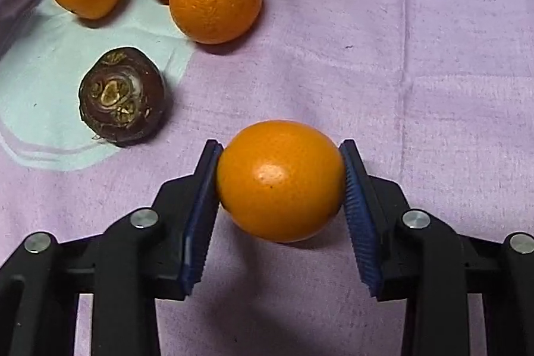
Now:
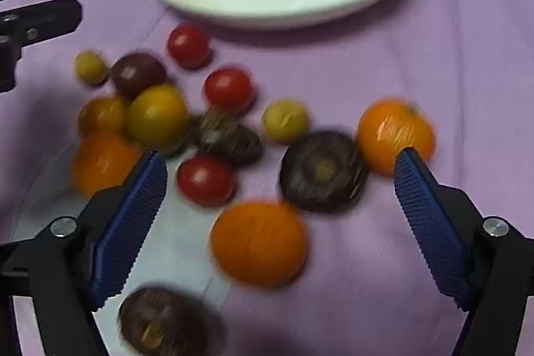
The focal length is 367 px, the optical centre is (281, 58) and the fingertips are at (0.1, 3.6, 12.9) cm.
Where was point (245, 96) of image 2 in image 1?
out of view
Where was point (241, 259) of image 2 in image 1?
[199, 7]
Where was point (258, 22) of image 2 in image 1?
out of view
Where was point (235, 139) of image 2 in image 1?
out of view
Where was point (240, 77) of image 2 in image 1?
out of view
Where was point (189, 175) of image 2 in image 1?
out of view
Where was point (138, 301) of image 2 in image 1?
[99, 65]
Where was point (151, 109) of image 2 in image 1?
out of view
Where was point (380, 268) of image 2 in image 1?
[335, 26]
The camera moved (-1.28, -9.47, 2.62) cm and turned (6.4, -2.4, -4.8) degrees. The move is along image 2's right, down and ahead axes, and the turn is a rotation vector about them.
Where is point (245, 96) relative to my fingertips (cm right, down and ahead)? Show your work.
Same point in image 1: out of view, so can't triangulate
Estimated depth ~ 21.5 cm
Right of the camera = (x - centre x) * depth / focal length = (245 - 281) * 21.5 / 367 = -2.1 cm
Down from the camera = (y - centre y) * depth / focal length = (96 - 58) * 21.5 / 367 = 2.2 cm
From the fingertips = (right, down, depth) - fingertips = (-2.1, 2.2, 21.5) - (0.1, 3.6, 12.9) = (-2.2, -1.4, 8.6) cm
Between the fingers? no
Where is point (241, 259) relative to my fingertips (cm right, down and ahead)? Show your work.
Same point in image 1: (199, 7)
Lens distortion: too large to triangulate
Estimated depth ~ 13.5 cm
Right of the camera ~ -1.7 cm
Down from the camera ~ 8.3 cm
From the fingertips = (right, down, depth) - fingertips = (-1.7, 8.3, 13.5) - (0.1, 3.6, 12.9) = (-1.8, 4.7, 0.6) cm
Between the fingers? no
